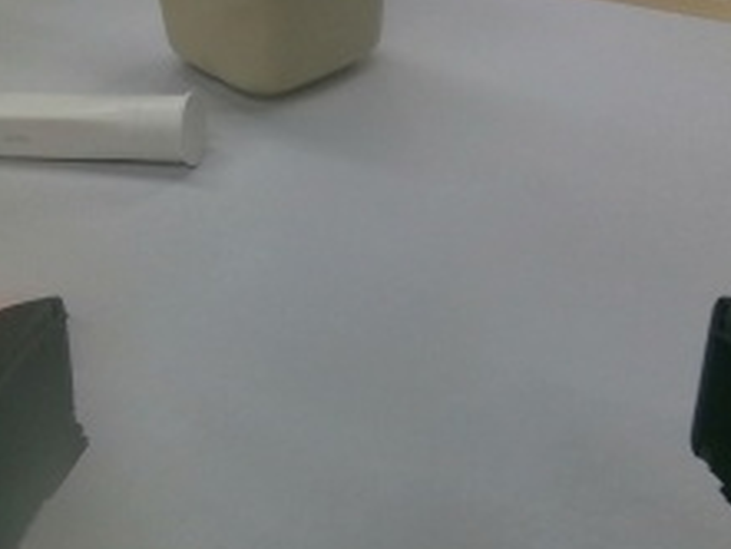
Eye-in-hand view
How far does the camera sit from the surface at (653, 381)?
194 millimetres.

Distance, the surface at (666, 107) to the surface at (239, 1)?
179 millimetres.

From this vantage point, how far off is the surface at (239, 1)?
276 millimetres.

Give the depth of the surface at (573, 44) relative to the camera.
351 millimetres.

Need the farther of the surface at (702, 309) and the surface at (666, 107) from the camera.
The surface at (666, 107).

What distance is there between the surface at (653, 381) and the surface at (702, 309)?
36 millimetres.

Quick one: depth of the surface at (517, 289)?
220 millimetres.

